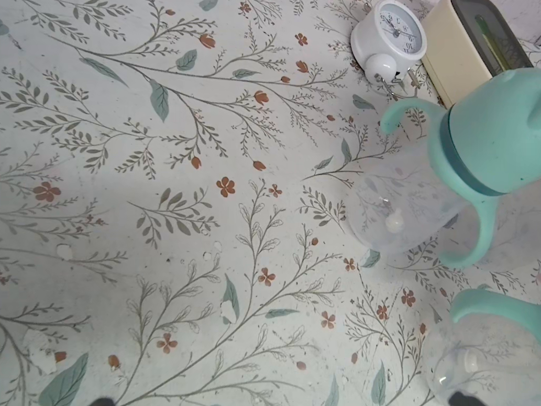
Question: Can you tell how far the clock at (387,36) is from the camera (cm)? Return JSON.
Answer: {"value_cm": 40.6}

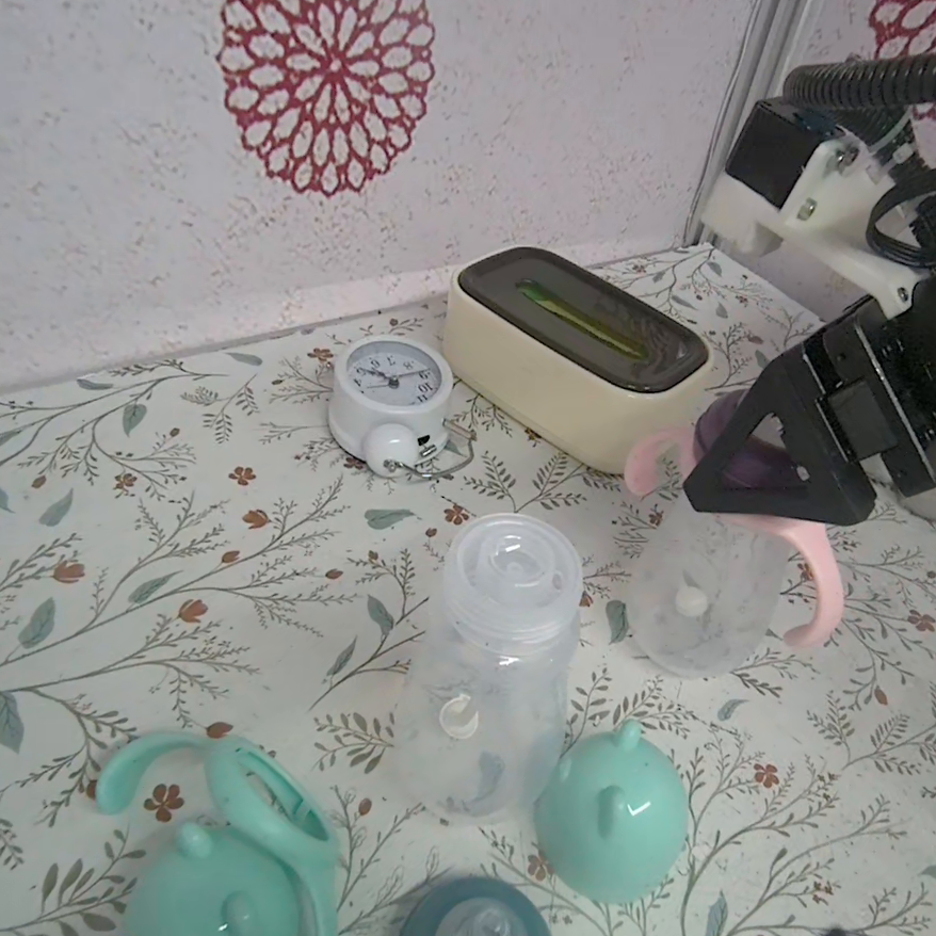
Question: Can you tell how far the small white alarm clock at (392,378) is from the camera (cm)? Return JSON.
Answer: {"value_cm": 48.5}

